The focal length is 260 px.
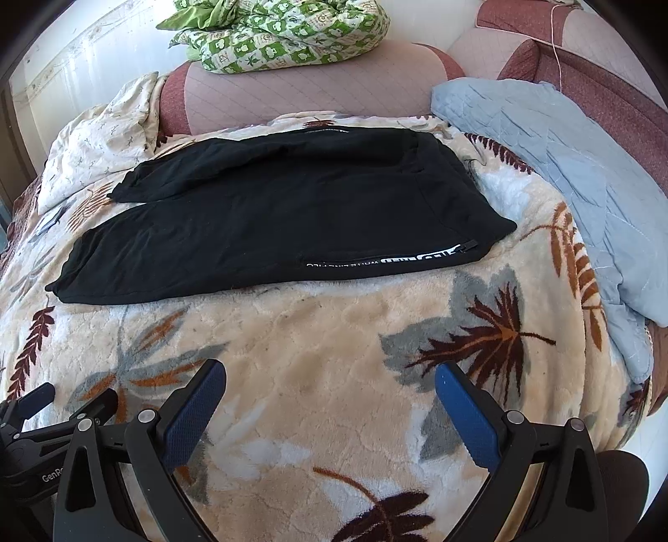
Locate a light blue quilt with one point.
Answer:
(575, 175)

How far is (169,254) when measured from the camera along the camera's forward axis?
0.688 ft

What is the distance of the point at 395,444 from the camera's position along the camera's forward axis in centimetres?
12.1

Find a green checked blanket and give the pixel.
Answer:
[284, 33]

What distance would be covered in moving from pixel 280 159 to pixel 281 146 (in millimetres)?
17

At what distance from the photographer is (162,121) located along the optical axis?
42.0cm

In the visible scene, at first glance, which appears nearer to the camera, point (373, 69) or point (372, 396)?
point (372, 396)

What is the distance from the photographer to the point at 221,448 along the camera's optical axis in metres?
0.117

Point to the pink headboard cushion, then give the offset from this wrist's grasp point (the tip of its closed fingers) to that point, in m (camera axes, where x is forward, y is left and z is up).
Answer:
(313, 87), offset (0.301, 0.037, 0.469)

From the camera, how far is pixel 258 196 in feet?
0.842

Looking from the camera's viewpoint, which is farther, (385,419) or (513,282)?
(513,282)

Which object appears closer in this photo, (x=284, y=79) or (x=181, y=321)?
(x=181, y=321)

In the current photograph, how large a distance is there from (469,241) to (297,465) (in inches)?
8.59

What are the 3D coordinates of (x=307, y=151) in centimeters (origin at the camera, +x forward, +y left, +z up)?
(27.1, 2.7, 15.9)

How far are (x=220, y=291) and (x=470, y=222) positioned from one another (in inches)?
9.27

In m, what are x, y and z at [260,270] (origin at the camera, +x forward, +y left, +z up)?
(0.186, 0.052, 0.012)

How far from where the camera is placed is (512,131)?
26.4 cm

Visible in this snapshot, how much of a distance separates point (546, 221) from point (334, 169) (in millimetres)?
242

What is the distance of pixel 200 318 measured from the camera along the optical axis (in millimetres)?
169

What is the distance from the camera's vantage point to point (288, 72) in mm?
397
